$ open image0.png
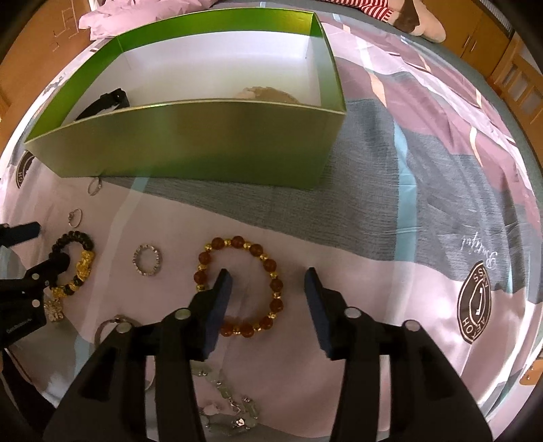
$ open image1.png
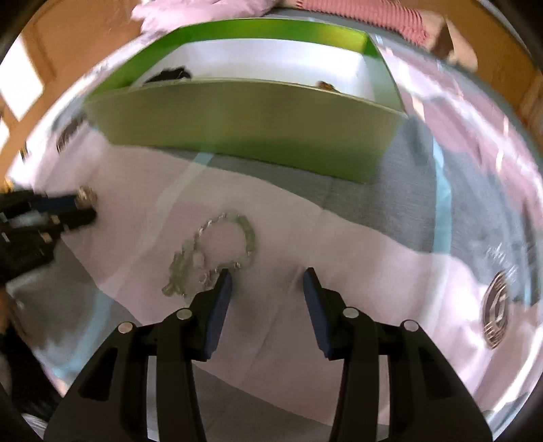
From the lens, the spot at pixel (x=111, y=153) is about 17.4 cm away.
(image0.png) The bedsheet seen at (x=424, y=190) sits 14.2 cm from the camera.
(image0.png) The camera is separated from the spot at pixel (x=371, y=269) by 12.2 cm.
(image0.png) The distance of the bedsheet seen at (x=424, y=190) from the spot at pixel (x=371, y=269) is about 9.2 cm.
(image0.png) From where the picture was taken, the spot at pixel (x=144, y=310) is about 11.0 cm away.
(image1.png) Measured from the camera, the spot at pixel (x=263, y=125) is 12.3 cm away.
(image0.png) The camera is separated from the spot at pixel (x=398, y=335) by 6.1 cm.
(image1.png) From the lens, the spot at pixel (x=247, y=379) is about 9.7 cm away.
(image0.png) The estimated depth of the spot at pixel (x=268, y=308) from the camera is 11.6 cm.
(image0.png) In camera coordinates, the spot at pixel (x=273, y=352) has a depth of 10.6 cm.
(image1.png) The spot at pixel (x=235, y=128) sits 13.1 cm from the camera.
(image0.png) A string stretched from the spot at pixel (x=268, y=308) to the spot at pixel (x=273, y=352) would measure 2.8 cm.
